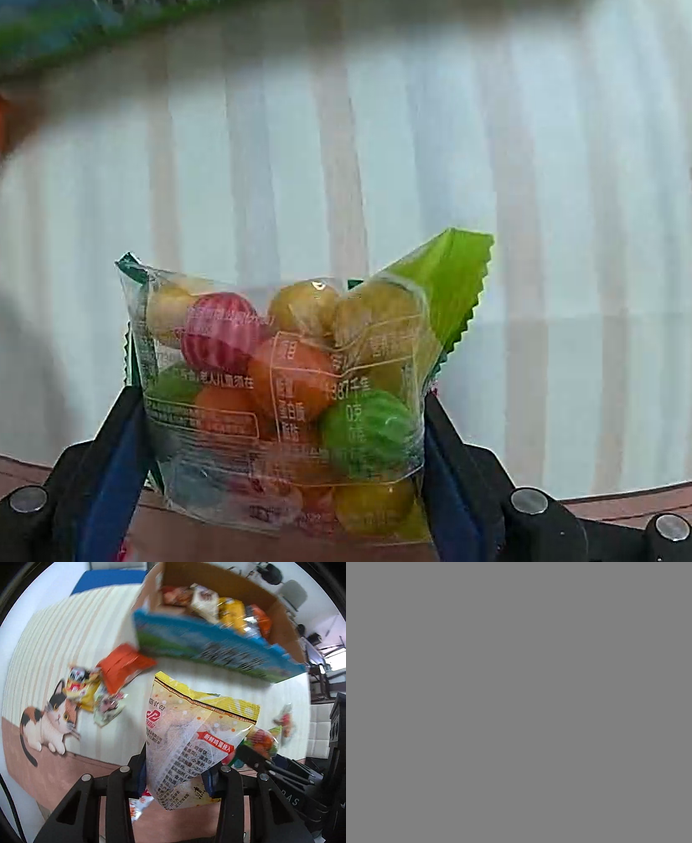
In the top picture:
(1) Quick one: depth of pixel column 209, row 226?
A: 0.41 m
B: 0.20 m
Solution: B
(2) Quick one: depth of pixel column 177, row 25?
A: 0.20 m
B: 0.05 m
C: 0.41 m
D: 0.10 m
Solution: A
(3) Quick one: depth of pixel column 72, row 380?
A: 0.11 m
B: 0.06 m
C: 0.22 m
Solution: C
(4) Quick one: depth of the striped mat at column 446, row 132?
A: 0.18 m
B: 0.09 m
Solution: A
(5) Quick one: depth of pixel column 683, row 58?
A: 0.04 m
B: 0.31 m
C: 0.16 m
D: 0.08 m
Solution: C
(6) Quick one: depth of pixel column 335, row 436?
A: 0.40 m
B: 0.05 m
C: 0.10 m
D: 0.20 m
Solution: C
